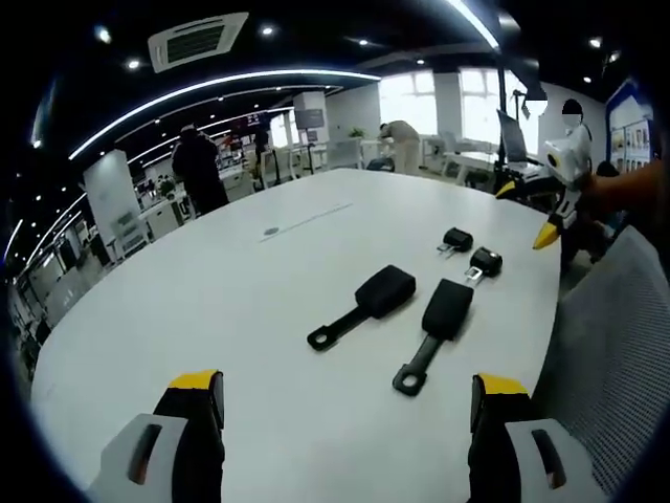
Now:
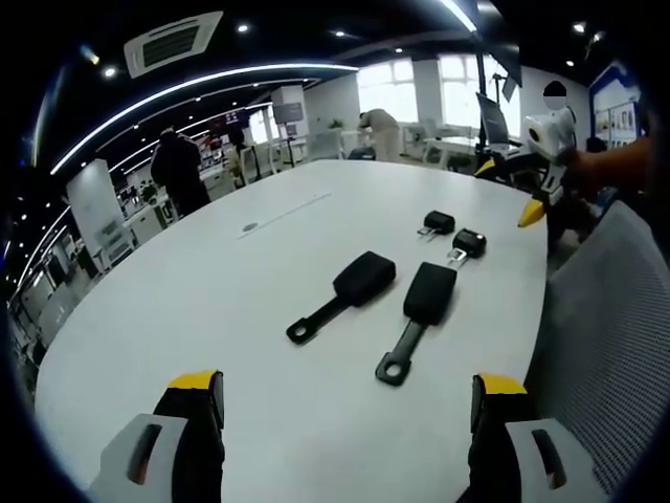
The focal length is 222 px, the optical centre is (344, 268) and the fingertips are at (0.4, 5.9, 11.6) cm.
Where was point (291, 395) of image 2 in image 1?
[308, 400]
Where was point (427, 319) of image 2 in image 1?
[444, 334]
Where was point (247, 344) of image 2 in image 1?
[265, 348]
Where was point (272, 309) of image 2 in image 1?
[292, 315]
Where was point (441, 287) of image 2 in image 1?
[458, 304]
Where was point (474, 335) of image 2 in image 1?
[488, 352]
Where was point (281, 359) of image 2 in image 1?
[299, 365]
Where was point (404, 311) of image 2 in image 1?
[422, 326]
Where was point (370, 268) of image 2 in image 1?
[391, 282]
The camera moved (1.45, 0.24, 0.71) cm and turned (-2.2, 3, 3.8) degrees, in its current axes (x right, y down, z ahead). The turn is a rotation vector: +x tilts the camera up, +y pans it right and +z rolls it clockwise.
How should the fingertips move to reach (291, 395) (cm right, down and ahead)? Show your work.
Same point in image 1: (308, 400)
Lens distortion: too large to triangulate
Depth ≈ 18.9 cm
Right of the camera ≈ -5.2 cm
Down from the camera ≈ 12.5 cm
Offset = (right, down, depth) - fingertips = (-5.2, 12.5, 18.9) - (0.4, 5.9, 11.6) = (-5.6, 6.6, 7.3) cm
Is that point where the fingertips would close? no
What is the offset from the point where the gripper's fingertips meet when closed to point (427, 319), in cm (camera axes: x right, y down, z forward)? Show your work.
Same point in image 1: (444, 334)
Lens distortion: small
Corrected for the turn = (444, 334) rotated by (2.2, -3, -3.8) degrees = (433, 317)
Shift in x = 433 - 427 = 6 px, too small to triangulate
Depth ≈ 22.6 cm
Right of the camera ≈ 9.1 cm
Down from the camera ≈ 5.5 cm
Offset = (right, down, depth) - fingertips = (9.1, 5.5, 22.6) - (0.4, 5.9, 11.6) = (8.7, -0.4, 11.0) cm
Is that point where the fingertips would close? no
